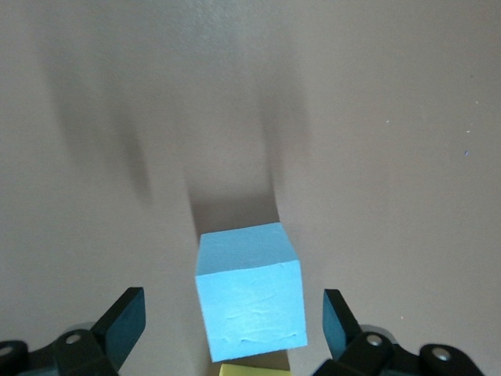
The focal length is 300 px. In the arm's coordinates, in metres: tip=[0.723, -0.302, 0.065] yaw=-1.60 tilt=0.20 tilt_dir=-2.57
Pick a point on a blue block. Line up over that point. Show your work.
Blue block: at (249, 285)
Where the gripper would land: (233, 295)
Gap right in the image: about 0.010 m
Gap up in the image: about 0.005 m
Image right, in the arm's axes = (cos(yaw), sin(yaw)) = (cos(-1.60), sin(-1.60)) = (-0.029, -1.000)
Image up, in the arm's axes = (-sin(yaw), cos(yaw)) = (1.000, -0.029)
Move = gap right * image right + gap up * image up = 0.010 * (-0.029, -1.000) + 0.005 * (1.000, -0.029) = (0.005, -0.010) m
Target = tip + move = (0.723, -0.302) + (0.005, -0.010) = (0.728, -0.312) m
Length of the move = sqrt(0.005^2 + (-0.010)^2) = 0.011 m
Lined up before moving (within 0.02 m)? 0.011 < 0.02, so yes
